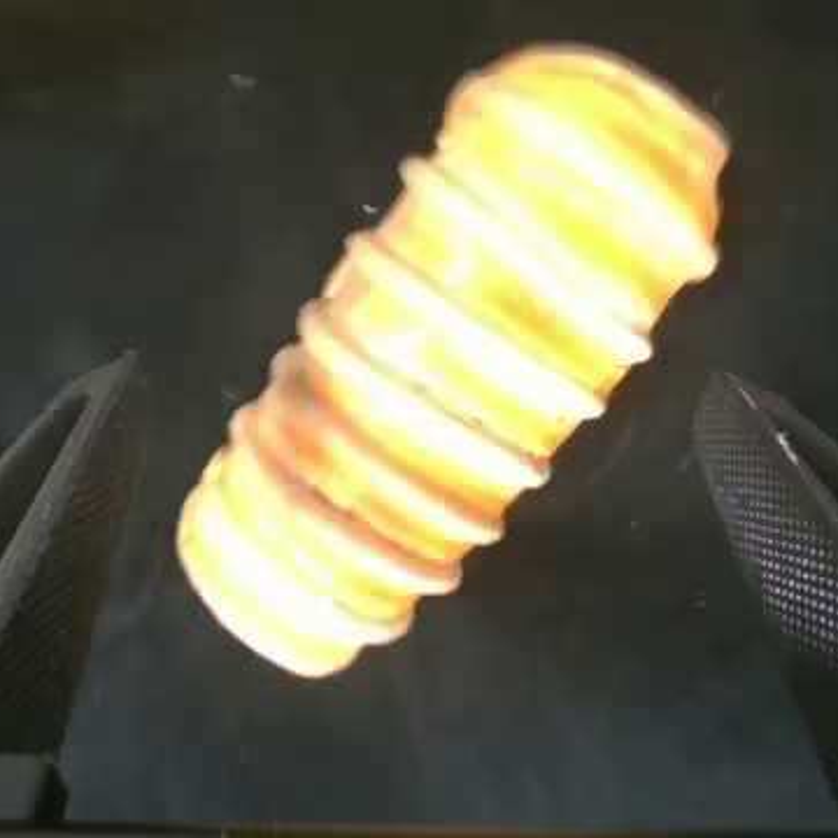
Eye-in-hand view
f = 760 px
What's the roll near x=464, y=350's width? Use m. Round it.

Something like 0.06 m.

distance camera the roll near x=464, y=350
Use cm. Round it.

It's about 14 cm away.

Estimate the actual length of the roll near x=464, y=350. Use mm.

About 141 mm.

